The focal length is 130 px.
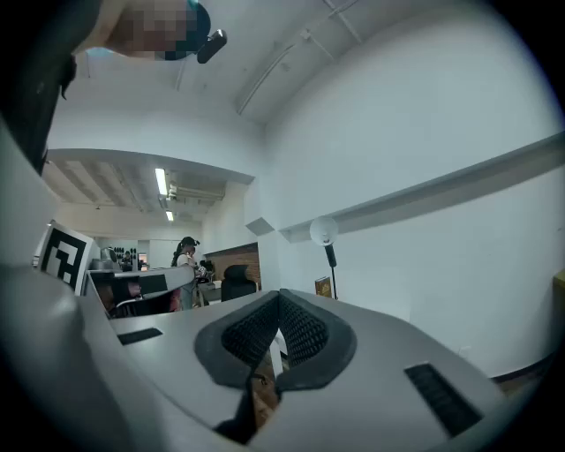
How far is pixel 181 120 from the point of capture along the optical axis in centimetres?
103.6

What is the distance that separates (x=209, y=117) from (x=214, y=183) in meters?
2.093

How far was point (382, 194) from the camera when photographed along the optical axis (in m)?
0.653

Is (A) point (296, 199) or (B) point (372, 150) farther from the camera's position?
(A) point (296, 199)

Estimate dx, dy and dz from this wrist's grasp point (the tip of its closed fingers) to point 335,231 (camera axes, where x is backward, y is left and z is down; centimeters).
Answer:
(-52.2, -26.7, -1.2)

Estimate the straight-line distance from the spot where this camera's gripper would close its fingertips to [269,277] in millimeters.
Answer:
1401

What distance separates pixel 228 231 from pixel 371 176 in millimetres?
2705

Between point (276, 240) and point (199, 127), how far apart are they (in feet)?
5.019

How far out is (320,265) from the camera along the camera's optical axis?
3.734 ft

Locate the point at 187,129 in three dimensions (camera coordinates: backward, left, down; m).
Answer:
(-1.070, 1.012, -1.008)

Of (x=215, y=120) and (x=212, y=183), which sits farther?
(x=212, y=183)

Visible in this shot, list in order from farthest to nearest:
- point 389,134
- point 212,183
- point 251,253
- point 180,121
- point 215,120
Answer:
point 212,183 > point 251,253 > point 215,120 > point 180,121 > point 389,134

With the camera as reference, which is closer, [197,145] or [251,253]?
[197,145]

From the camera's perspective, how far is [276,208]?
140.6cm

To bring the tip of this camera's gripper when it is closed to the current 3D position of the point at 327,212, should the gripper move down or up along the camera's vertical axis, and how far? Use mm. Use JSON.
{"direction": "up", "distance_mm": 134}

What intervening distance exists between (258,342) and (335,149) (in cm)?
112.9

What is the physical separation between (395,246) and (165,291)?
1043 millimetres

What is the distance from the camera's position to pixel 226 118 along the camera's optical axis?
1.387 metres

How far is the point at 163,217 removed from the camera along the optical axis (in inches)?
178.33

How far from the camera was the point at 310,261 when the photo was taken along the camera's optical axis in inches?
48.07

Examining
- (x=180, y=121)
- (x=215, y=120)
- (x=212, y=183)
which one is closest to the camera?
(x=180, y=121)

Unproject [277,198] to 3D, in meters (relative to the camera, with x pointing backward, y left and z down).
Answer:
(-1.408, 0.049, -0.271)

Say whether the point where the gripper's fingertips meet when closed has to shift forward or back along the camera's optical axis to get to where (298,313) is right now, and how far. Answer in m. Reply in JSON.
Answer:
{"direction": "back", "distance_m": 0.024}

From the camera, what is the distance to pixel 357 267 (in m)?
0.886

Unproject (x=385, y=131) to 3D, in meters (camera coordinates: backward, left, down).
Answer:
(-0.613, -0.648, -0.575)

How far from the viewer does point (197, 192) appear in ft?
9.223

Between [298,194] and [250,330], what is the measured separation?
3.812 feet
